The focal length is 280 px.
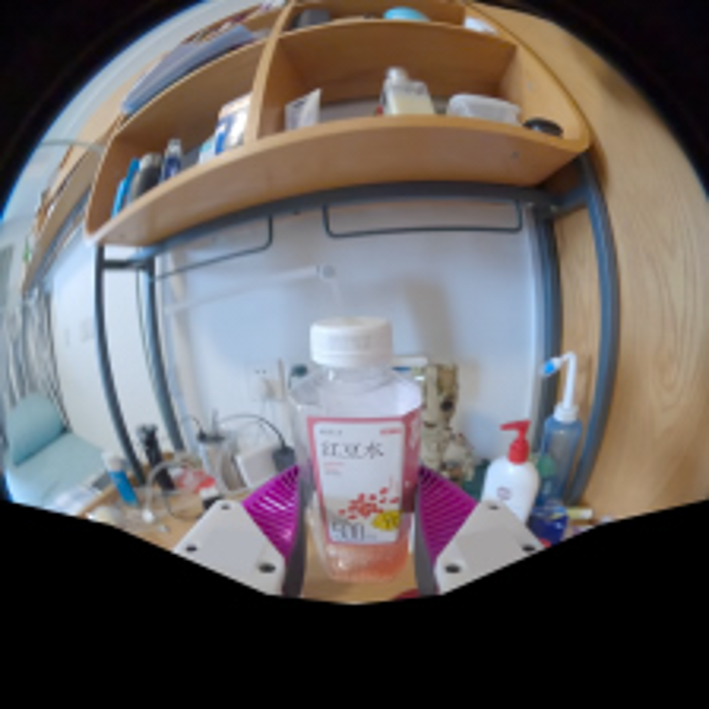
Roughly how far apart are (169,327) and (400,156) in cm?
60.8

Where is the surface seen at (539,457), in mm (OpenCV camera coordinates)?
(289, 163, 339)

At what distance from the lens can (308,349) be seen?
20.22 inches

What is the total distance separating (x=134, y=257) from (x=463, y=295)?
65.3 centimetres

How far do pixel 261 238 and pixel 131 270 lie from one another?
0.330 m

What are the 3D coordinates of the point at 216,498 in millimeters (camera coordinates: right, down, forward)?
(-232, 243, 373)

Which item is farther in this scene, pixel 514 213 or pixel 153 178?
pixel 514 213

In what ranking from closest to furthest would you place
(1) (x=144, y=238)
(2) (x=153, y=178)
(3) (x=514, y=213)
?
1. (2) (x=153, y=178)
2. (1) (x=144, y=238)
3. (3) (x=514, y=213)

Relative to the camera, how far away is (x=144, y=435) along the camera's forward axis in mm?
394

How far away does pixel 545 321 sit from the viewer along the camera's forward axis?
1.336 feet

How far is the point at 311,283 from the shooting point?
0.492 metres

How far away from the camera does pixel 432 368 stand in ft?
1.102

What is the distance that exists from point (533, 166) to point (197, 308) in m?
0.663

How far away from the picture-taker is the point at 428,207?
436 mm

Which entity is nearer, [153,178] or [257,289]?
[153,178]

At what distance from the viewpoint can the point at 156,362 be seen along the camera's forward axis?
530 mm

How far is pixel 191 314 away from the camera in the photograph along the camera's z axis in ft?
1.775

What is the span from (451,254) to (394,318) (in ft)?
0.508

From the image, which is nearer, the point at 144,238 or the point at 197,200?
the point at 197,200

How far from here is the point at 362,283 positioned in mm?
480

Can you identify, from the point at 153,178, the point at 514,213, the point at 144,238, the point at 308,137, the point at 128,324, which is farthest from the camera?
the point at 128,324

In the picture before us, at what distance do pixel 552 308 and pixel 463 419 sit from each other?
0.884ft

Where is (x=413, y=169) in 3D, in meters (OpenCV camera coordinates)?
(0.072, -0.231, 0.286)
